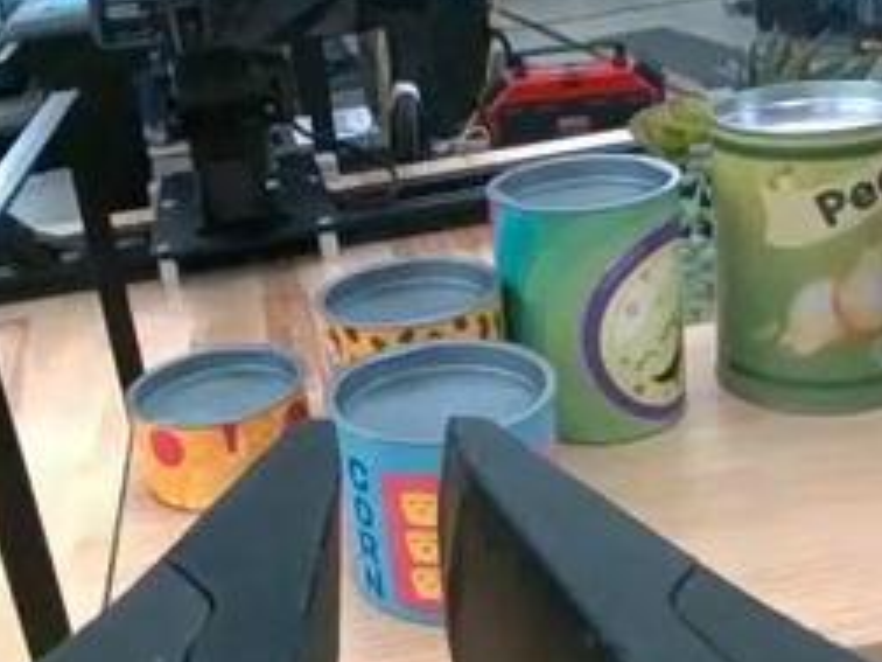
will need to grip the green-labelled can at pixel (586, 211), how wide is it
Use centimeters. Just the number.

5.8

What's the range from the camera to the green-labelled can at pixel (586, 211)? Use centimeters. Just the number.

36.8

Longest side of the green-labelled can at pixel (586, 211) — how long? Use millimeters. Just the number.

102

